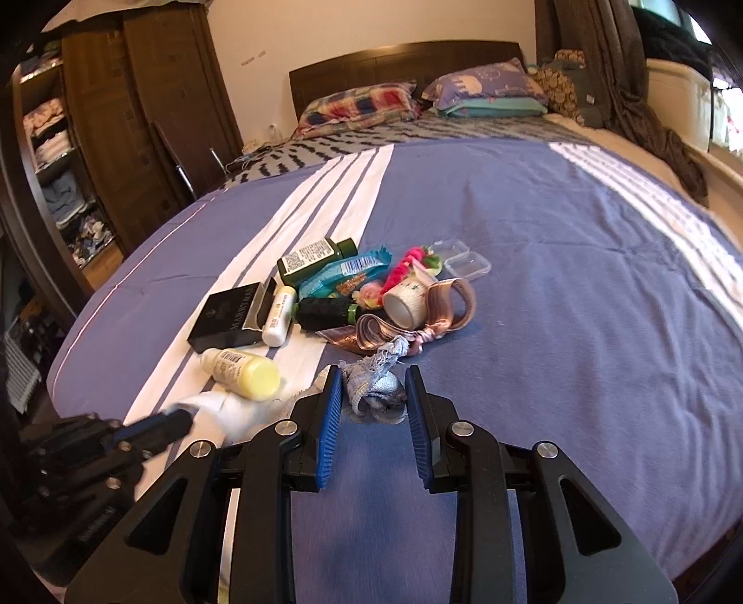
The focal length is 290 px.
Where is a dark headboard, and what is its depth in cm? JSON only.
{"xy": [424, 62], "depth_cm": 118.2}
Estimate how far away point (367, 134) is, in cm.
106.1
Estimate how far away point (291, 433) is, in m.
0.076
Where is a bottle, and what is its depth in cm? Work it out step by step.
Pixel: (303, 263)
Endpoints: (281, 277), (350, 238)
Apparent size = √((350 - 281)² + (277 - 238)²) = 79 px
Real size ≈ 8.0 cm
Depth = focal length × real size / apparent size = 290 × 8.0 / 79 = 29.4 cm
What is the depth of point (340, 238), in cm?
33.7
